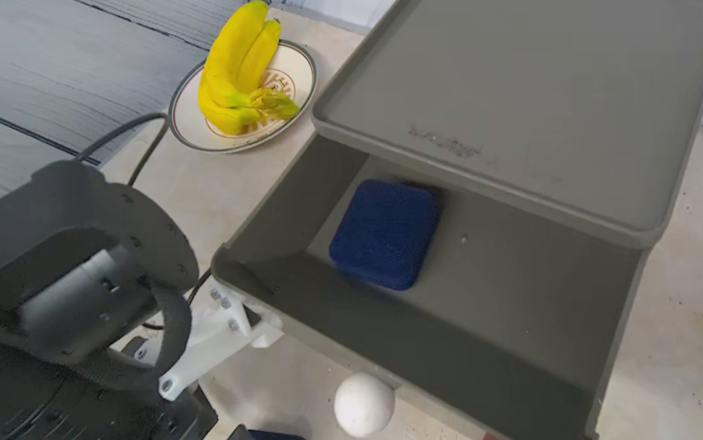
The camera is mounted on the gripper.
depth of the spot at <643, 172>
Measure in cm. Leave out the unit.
18.2
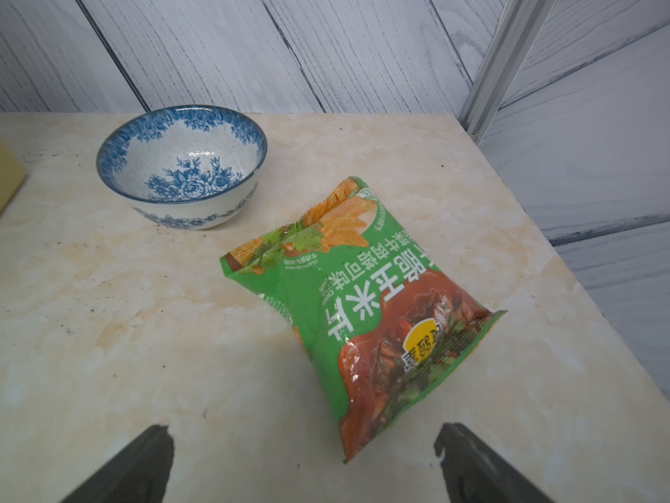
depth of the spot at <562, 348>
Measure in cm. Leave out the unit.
20.1
